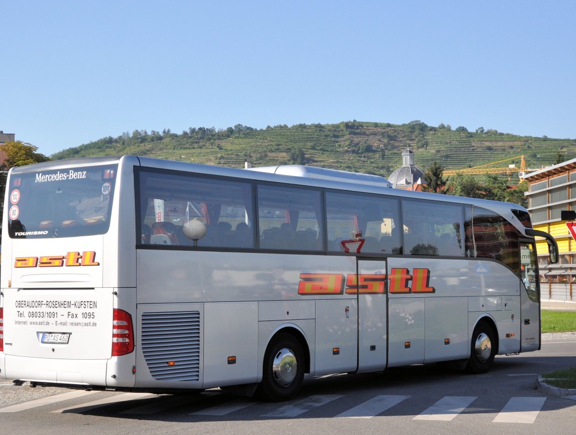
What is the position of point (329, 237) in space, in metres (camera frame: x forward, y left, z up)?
(12.93, -0.65, -0.30)

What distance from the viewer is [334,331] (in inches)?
508

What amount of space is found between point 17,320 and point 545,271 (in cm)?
5413

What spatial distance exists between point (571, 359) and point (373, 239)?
24.3 feet

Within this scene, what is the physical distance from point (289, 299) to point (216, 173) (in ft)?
7.21

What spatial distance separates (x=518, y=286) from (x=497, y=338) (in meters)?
1.40

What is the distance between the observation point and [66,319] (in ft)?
33.7

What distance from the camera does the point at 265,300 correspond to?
1175cm

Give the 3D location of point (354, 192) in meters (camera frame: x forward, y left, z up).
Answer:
(13.64, -1.09, 0.40)

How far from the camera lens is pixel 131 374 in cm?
986

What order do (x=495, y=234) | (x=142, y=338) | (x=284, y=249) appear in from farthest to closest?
(x=495, y=234) > (x=284, y=249) > (x=142, y=338)

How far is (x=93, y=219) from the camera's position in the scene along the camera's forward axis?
402 inches

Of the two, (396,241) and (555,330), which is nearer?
(396,241)

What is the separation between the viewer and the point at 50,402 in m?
12.3

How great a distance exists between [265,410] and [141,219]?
10.1 feet

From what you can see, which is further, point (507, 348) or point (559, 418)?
point (507, 348)

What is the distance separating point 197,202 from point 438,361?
6.62m

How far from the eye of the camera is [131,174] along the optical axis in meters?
10.2

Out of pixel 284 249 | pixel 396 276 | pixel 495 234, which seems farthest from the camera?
pixel 495 234

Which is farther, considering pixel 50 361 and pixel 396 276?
pixel 396 276

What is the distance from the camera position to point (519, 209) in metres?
18.3

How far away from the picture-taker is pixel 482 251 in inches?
652

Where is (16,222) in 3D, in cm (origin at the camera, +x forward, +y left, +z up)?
(1108, 359, -6)
